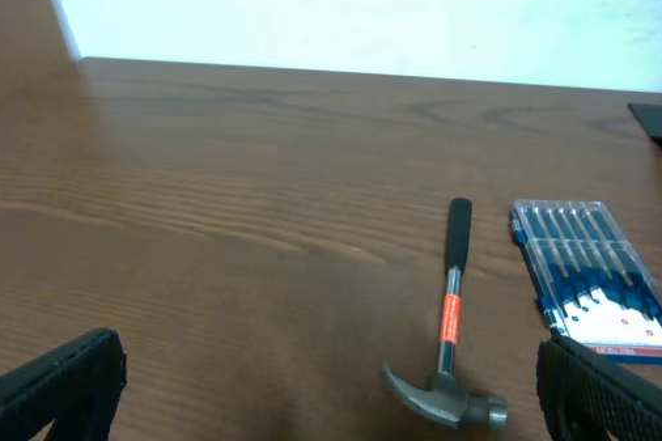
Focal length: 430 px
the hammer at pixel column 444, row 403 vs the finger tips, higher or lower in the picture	lower
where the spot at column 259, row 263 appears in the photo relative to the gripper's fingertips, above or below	above
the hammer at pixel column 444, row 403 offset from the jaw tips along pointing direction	8 centimetres
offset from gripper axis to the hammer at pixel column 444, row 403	6 centimetres right, 11 centimetres down
